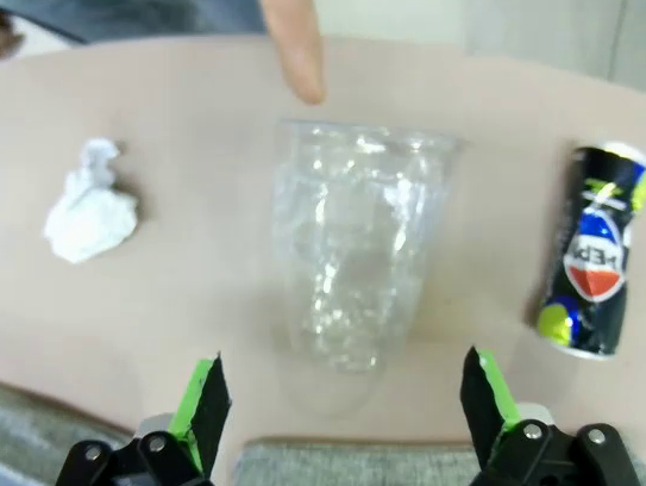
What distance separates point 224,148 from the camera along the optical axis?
0.787 ft

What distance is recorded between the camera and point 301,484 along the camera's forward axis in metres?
0.211

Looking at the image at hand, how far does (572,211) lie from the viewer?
8.19 inches

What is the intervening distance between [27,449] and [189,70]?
10.06 inches

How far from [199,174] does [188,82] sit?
0.056 meters

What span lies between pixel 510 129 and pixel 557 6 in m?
1.155

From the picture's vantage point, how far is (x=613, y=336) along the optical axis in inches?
7.31

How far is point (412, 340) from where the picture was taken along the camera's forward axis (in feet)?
0.791

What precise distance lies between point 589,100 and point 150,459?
282 millimetres

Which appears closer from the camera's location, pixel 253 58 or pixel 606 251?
pixel 606 251

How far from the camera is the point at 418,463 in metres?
0.228

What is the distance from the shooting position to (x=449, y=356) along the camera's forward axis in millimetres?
240

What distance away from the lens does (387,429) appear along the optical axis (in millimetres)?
246

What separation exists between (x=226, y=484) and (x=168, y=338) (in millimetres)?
107

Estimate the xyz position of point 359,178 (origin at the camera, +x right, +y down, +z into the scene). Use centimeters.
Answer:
(2.0, -3.5, 23.7)

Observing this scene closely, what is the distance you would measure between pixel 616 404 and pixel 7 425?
1.360 ft

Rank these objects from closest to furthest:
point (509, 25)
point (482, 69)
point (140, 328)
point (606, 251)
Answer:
point (606, 251)
point (482, 69)
point (140, 328)
point (509, 25)

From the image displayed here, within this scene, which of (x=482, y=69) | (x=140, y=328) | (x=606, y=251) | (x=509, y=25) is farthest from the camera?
(x=509, y=25)

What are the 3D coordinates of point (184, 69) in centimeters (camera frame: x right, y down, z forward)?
(-8.1, -10.4, 23.8)

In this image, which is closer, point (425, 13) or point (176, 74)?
point (176, 74)

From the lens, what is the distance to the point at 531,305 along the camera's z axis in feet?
0.772

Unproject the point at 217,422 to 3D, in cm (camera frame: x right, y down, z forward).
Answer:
(-3.2, 5.4, 12.1)

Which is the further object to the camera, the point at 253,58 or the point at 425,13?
the point at 425,13
